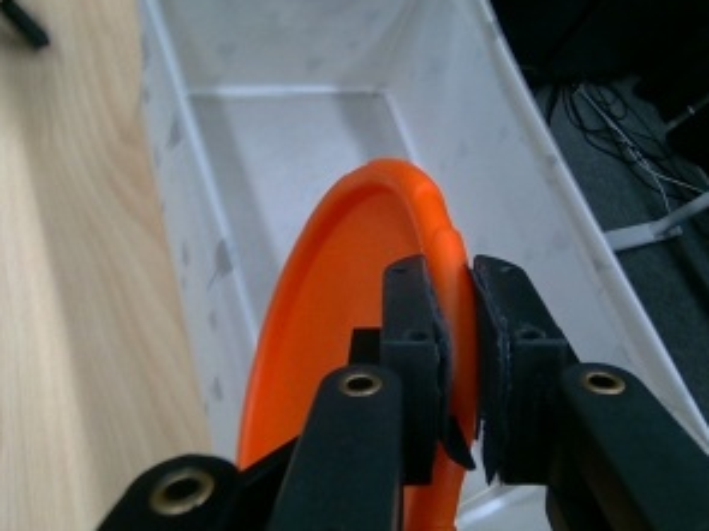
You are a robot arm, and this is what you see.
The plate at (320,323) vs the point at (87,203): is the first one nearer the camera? yes
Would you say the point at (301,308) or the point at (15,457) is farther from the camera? the point at (15,457)
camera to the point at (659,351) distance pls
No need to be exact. 35 centimeters
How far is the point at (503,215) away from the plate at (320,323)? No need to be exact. 30 centimeters
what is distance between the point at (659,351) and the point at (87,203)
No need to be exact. 46 centimeters
